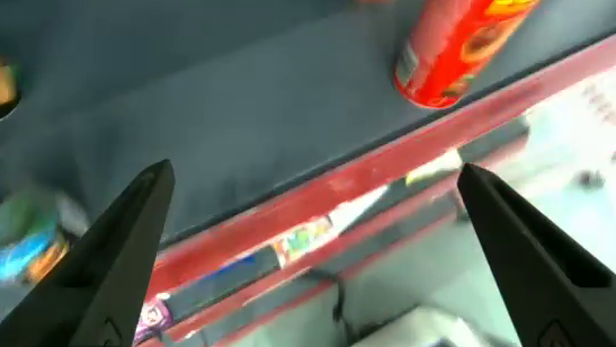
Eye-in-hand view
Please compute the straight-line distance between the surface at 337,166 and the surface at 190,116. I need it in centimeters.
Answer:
12.9 cm
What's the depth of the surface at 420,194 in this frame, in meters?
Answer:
0.760 m
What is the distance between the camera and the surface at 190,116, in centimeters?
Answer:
31.0 cm
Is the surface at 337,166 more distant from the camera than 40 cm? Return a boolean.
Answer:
false
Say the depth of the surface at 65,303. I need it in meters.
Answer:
0.070 m
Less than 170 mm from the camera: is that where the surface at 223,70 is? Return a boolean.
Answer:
false
